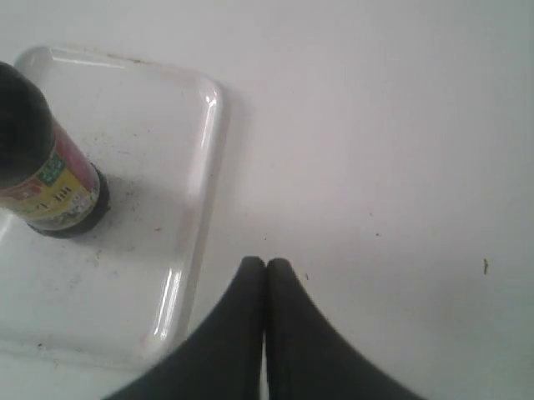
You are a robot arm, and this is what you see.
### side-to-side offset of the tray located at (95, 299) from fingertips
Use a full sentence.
The left-right offset of the tray with respect to the end effector is 0.14 m left.

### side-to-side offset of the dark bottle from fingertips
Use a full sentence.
The left-right offset of the dark bottle with respect to the end effector is 0.13 m left.

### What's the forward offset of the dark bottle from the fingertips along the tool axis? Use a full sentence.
In the gripper's forward direction, the gap from the tips to the dark bottle measures 0.14 m.

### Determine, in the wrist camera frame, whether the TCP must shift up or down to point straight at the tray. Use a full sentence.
Per the wrist feed, pointing the jaws at the tray needs a move down.

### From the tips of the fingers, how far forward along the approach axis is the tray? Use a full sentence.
The approach depth from the fingertips to the tray is about 0.18 m.

